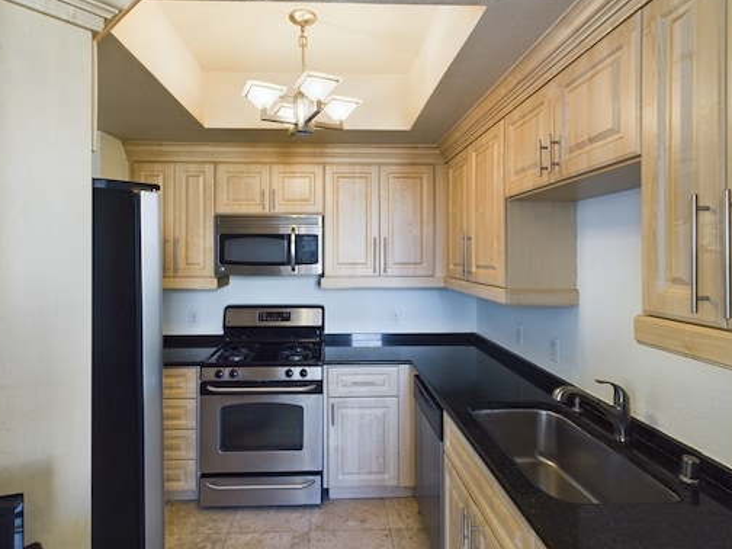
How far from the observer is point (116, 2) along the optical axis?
105 cm

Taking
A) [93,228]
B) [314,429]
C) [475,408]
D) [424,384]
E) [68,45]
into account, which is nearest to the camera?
[68,45]

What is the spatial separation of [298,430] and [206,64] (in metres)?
2.34

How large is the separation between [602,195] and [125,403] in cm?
196

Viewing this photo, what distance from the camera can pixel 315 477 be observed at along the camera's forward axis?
280 centimetres

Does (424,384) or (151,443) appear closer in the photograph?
(151,443)

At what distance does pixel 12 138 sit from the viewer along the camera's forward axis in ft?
3.08

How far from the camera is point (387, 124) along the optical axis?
8.60ft

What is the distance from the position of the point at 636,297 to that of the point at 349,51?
185cm

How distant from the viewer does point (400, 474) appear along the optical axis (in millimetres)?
2905

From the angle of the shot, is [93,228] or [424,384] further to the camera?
[424,384]

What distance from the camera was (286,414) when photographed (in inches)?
109

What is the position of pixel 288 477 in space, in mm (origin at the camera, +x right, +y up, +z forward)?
(-501, -1284, 2782)

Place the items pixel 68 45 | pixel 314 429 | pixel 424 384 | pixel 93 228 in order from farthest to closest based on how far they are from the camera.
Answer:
pixel 314 429 > pixel 424 384 > pixel 93 228 > pixel 68 45

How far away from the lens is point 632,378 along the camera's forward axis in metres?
1.71

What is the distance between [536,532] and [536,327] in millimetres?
1487

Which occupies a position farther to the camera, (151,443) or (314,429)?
(314,429)

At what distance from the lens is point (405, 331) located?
11.2 feet

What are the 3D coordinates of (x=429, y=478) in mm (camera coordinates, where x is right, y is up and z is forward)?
(324, -1057, 2309)

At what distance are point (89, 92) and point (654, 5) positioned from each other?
1.43m

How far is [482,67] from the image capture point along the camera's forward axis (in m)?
1.71

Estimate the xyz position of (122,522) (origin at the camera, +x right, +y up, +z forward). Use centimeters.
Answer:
(-71, -72, 126)

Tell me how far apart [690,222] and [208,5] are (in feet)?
6.50
